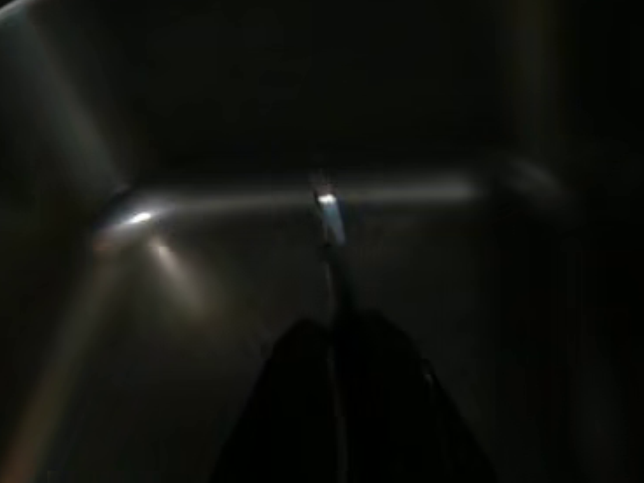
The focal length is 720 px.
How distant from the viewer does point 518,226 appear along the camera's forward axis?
1.260 feet

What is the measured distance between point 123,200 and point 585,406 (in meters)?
0.318

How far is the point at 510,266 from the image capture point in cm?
37.5

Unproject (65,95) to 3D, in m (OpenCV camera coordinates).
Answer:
(-0.157, -0.090, 0.422)

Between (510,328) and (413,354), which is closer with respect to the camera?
(413,354)

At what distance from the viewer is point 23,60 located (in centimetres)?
39.5

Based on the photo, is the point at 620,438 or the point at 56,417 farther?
the point at 56,417

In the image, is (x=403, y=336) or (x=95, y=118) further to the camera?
(x=95, y=118)

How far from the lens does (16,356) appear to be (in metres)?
0.406

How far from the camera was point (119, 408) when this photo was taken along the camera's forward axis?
0.409 meters

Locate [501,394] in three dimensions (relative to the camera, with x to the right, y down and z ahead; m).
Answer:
(0.083, 0.071, 0.336)

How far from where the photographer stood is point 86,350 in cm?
43.5

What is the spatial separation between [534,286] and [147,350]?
227mm

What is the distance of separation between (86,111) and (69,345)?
0.148 m

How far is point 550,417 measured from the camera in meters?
0.321

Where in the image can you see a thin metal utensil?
(326,228)

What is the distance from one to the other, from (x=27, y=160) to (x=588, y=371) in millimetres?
328

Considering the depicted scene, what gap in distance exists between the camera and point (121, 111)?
44.4 cm
